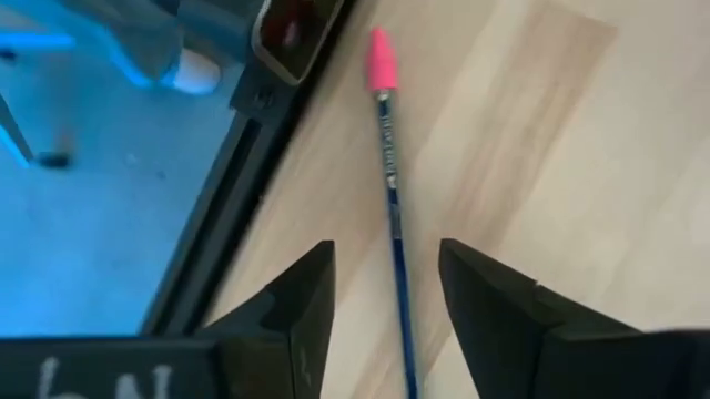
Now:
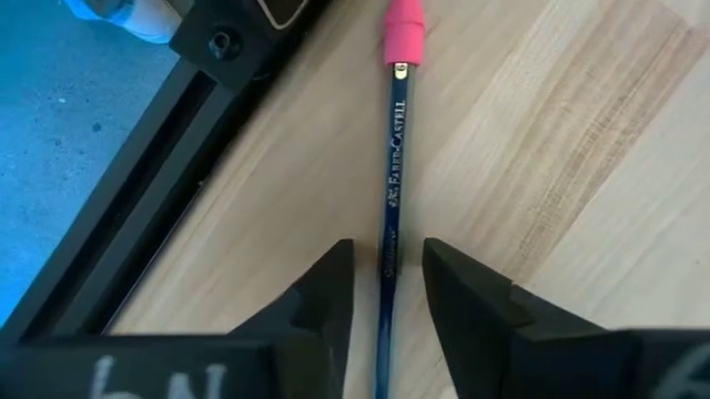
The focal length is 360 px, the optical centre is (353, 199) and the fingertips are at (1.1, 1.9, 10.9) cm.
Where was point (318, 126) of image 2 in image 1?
[333, 143]
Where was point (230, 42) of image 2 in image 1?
[267, 96]
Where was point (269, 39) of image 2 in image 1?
[291, 89]
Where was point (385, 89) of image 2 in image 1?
[374, 110]
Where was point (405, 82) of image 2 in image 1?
[388, 101]
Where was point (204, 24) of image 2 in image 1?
[249, 88]
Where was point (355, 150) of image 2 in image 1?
[360, 155]
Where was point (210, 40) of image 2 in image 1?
[254, 97]
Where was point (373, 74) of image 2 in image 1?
[365, 102]
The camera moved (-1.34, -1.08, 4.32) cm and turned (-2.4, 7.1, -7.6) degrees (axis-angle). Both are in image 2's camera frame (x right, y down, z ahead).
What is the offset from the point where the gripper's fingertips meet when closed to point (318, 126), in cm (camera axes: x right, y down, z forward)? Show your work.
Same point in image 1: (333, 143)
Lens distortion: small
Corrected for the turn = (333, 143) rotated by (2.4, -7.1, 7.6) degrees = (296, 121)
Shift in x = 296 - 318 = -22 px
Pixels from centre = 296 - 353 = -57 px
Depth = (focal length * move right - pixels from centre * move ahead) / shift = (360 * (-1.34) - (-57) * 4.32) / (-22) = (-482.4 - (-246.24)) / (-22) = -236.16 / (-22) = 10.7 cm
Right of the camera = (x - centre x) * depth / focal length = (318 - 353) * 10.7 / 360 = -1.0 cm
Down from the camera = (y - centre y) * depth / focal length = (126 - 199) * 10.7 / 360 = -2.2 cm
From the fingertips = (right, down, depth) - fingertips = (-1.0, -2.2, 10.7) - (1.1, 1.9, 10.9) = (-2.1, -4.1, -0.2) cm
Would closing now pinch that exact spot? no
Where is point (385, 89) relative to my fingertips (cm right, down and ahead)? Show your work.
Same point in image 1: (374, 110)
Lens distortion: small
Corrected for the turn = (374, 110) rotated by (2.4, -7.1, 7.6) degrees = (342, 95)
Shift in x = 342 - 385 = -43 px
Pixels from centre = 342 - 353 = -11 px
Depth = (focal length * move right - pixels from centre * move ahead) / shift = (360 * (-1.34) - (-11) * 4.32) / (-43) = (-482.4 - (-47.52)) / (-43) = -434.88 / (-43) = 10.1 cm
Right of the camera = (x - centre x) * depth / focal length = (385 - 353) * 10.1 / 360 = 0.9 cm
Down from the camera = (y - centre y) * depth / focal length = (89 - 199) * 10.1 / 360 = -3.1 cm
From the fingertips = (right, down, depth) - fingertips = (0.9, -3.1, 10.1) - (1.1, 1.9, 10.9) = (-0.2, -5.0, -0.8) cm
Would closing now pinch that exact spot? no
